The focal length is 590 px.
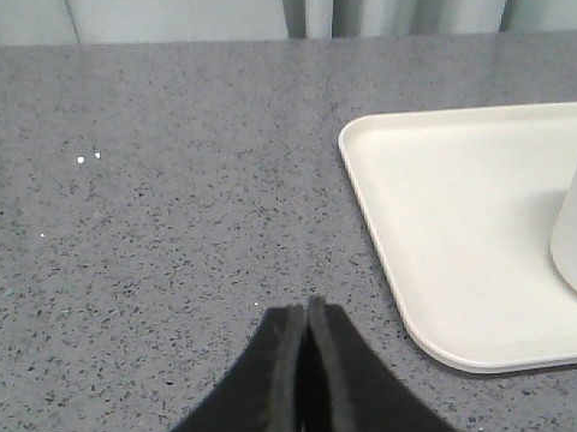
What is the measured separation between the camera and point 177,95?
0.474 meters

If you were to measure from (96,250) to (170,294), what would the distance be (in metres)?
0.057

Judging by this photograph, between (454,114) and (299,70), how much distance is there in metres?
0.146

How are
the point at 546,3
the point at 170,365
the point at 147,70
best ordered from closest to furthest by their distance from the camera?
1. the point at 170,365
2. the point at 147,70
3. the point at 546,3

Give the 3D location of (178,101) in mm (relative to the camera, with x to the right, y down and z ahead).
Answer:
(-86, -90, 466)

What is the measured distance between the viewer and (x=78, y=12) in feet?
1.704

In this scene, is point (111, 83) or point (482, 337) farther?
point (111, 83)

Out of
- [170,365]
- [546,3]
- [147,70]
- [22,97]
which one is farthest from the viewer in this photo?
[546,3]

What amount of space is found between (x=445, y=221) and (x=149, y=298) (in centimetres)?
18.0

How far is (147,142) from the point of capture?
42.2cm

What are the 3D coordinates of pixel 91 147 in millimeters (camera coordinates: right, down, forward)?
(-137, -48, 416)

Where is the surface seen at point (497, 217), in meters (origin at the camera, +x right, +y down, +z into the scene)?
(0.129, 0.001, 0.363)

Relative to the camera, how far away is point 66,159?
15.92 inches

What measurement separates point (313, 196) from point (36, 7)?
1.025 ft

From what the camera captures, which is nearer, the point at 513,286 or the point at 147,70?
the point at 513,286

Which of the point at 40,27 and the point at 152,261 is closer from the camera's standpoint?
the point at 152,261

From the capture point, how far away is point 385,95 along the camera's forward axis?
1.581ft

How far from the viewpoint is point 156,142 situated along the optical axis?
422 mm

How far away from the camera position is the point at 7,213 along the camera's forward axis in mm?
360

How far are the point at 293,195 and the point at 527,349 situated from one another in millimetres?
166

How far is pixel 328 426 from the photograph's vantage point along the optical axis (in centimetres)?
8.1

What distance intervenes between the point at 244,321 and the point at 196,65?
285mm

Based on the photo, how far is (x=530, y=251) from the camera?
340 mm
